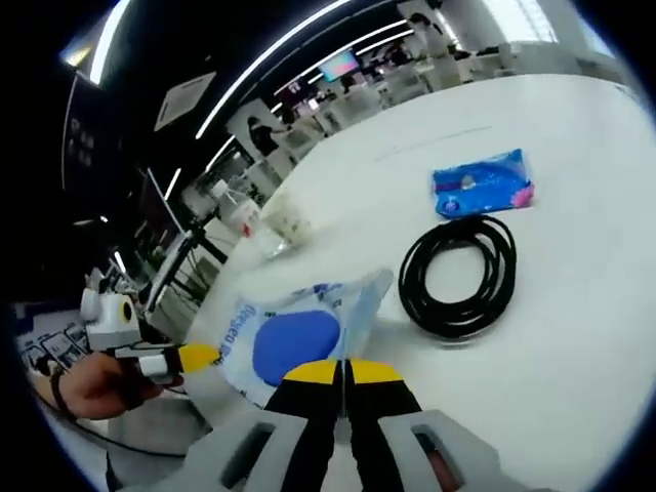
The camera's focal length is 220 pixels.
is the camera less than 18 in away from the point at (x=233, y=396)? yep
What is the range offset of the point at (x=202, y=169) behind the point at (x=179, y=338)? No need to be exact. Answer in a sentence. It's 112 in deeper.
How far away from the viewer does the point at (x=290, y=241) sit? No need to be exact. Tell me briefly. Roughly 15 in from the viewpoint.
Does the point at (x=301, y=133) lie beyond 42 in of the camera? yep
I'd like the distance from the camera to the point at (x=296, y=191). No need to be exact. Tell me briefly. Somewhere near 25 in.
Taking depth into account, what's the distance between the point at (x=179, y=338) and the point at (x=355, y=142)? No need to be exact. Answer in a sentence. I'd say 72 in.
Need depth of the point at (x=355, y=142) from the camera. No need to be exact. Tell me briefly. 26 in or so.
